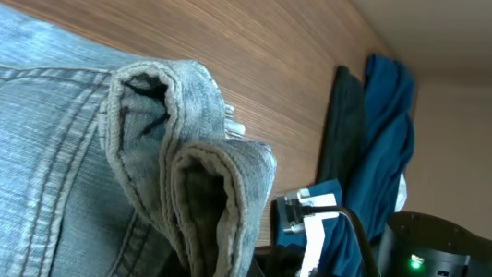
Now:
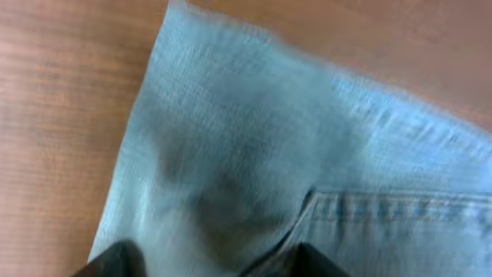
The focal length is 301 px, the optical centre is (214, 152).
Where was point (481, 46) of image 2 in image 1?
[161, 24]
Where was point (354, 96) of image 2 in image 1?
[68, 33]
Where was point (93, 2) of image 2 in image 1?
out of view
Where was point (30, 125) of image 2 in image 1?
out of view
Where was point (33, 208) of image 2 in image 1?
out of view
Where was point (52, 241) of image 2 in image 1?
out of view
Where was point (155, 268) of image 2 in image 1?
out of view
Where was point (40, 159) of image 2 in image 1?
out of view
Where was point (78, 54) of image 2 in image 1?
out of view
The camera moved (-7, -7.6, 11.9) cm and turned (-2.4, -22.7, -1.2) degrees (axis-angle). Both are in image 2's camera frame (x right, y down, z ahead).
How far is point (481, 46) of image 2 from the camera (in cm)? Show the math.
In image 1: (161, 24)
Lens distortion: small
Without the rotation = (161, 24) rotated by (2.4, 22.7, 1.2) degrees = (285, 7)
Disparity in x = 285 - 481 = -196 px
Pixels from centre = 285 - 214 = 71 px
Depth = (focal length × move right - pixels from centre × move ahead) / disparity = (301 × (-7) - 71 × 11.9) / (-196) = (-2107 - 844.9) / (-196) = -2951.9 / (-196) = 15.1 cm
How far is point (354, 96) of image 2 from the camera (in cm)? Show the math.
In image 1: (68, 33)
Lens distortion: small
Without the rotation = (68, 33) rotated by (2.4, 22.7, 1.2) degrees = (198, 29)
Disparity in x = 198 - 354 = -156 px
Pixels from centre = 198 - 214 = -16 px
Depth = (focal length × move right - pixels from centre × move ahead) / disparity = (301 × (-7) - (-16) × 11.9) / (-156) = (-2107 - (-190.4)) / (-156) = -1916.6 / (-156) = 12.3 cm
